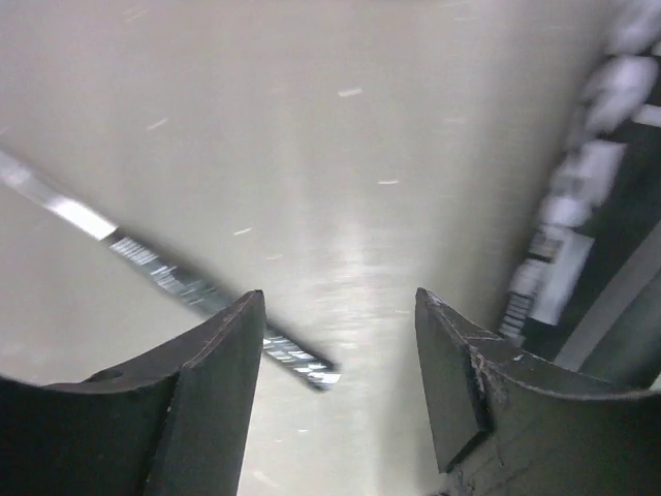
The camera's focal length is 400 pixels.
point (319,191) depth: 35.3 cm.
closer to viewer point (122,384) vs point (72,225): Point (122,384).
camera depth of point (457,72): 39.3 cm.
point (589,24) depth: 44.2 cm.
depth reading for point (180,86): 31.3 cm.
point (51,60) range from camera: 28.5 cm.
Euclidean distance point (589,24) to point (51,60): 52.2 cm.
